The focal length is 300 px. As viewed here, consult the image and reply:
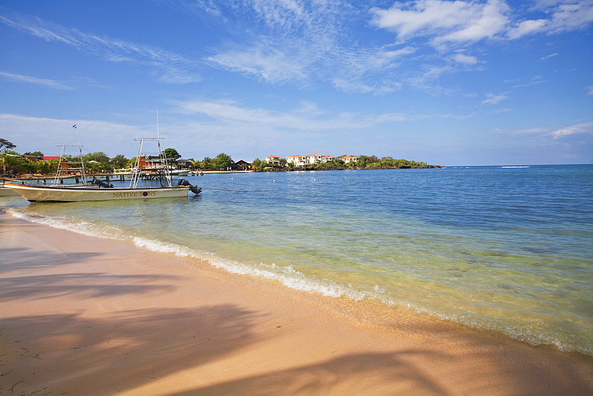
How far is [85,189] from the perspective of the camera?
2384 cm

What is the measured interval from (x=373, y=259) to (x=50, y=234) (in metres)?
11.7

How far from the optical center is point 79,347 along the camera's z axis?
11.3 ft

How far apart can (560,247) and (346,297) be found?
777 cm

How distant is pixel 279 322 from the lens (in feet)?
13.9

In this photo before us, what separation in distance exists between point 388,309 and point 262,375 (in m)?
2.54

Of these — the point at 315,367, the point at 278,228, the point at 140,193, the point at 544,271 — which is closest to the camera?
the point at 315,367

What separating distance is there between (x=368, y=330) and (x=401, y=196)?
79.4ft

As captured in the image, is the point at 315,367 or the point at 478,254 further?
the point at 478,254

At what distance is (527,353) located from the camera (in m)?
3.57

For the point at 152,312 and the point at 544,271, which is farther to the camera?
the point at 544,271

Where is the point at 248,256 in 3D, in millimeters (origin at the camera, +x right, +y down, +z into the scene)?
(-1296, 1566, 8117)

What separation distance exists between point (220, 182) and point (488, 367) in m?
63.6

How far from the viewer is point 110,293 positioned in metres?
5.31

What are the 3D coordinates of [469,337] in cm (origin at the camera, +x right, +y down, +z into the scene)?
(226, 182, 395)

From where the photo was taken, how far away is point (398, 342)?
3719mm

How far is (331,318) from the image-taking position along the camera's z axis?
4406 millimetres

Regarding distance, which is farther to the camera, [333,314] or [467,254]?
[467,254]

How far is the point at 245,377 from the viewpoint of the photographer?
2967 millimetres

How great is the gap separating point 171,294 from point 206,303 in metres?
0.79

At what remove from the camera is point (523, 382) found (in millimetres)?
3025

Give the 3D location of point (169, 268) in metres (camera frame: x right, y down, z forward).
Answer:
(-2.89, 1.61, 6.88)

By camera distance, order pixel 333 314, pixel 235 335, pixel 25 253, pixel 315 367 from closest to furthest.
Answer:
1. pixel 315 367
2. pixel 235 335
3. pixel 333 314
4. pixel 25 253
